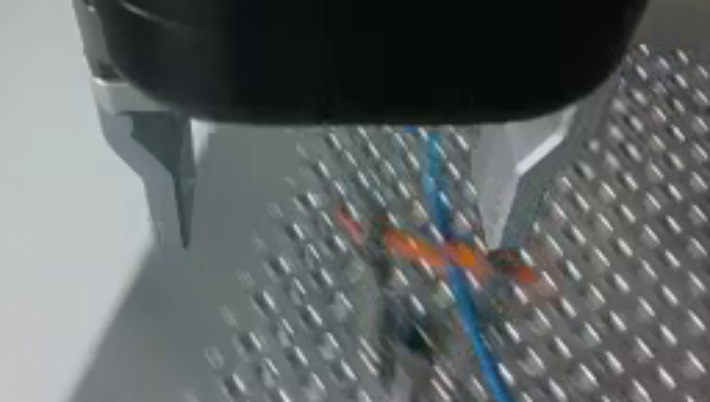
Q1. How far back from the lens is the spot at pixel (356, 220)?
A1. 386 mm

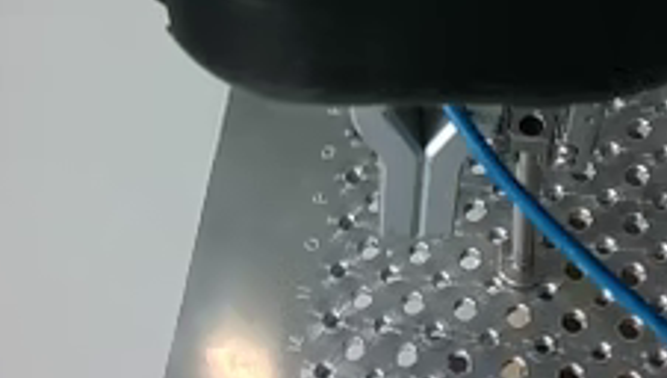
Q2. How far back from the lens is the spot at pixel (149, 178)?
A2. 389 mm

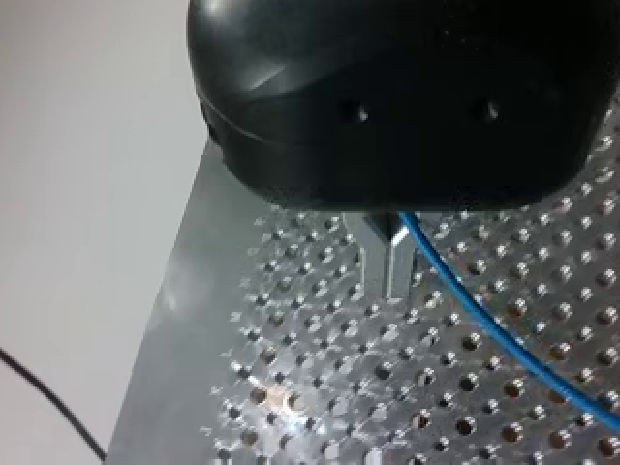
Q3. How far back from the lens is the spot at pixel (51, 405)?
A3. 324 mm

